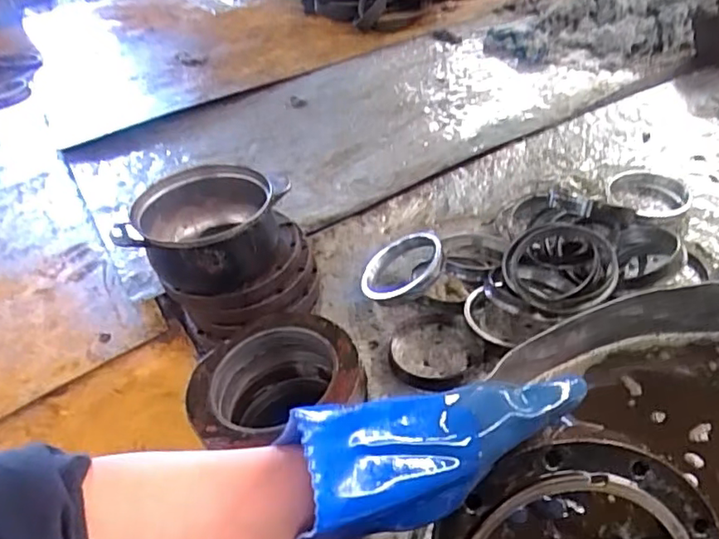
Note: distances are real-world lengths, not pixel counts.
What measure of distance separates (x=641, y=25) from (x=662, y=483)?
67.97 inches

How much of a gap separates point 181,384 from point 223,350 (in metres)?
0.338

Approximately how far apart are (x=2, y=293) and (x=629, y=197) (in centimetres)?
143.7

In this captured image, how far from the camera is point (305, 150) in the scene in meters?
1.695

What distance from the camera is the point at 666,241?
3.371 feet

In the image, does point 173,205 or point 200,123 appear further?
point 200,123

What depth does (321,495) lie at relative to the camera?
1.033 ft

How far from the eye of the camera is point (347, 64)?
2.074 meters

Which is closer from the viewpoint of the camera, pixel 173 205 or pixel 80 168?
pixel 173 205

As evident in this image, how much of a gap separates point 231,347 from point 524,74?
139.6 cm

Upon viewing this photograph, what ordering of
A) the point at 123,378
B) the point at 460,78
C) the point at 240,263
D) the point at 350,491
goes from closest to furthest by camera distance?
the point at 350,491, the point at 240,263, the point at 123,378, the point at 460,78

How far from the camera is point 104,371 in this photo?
46.55 inches

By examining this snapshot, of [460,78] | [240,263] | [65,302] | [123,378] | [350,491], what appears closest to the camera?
[350,491]

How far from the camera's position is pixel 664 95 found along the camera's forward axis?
1.476 m

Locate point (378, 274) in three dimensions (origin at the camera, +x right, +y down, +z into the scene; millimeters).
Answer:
(40, 9, 1208)

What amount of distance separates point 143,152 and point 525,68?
3.989 feet

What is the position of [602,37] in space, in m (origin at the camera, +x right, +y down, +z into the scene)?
(0.755, -0.721, 1.780)

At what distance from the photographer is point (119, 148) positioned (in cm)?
193.7

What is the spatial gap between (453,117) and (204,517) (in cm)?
150.1

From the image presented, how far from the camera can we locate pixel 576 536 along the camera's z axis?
46.4cm

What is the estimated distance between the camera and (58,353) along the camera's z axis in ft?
4.078

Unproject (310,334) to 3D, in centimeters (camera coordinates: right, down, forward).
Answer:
(-6.7, 9.0, 82.5)

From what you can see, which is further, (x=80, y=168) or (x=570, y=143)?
(x=80, y=168)
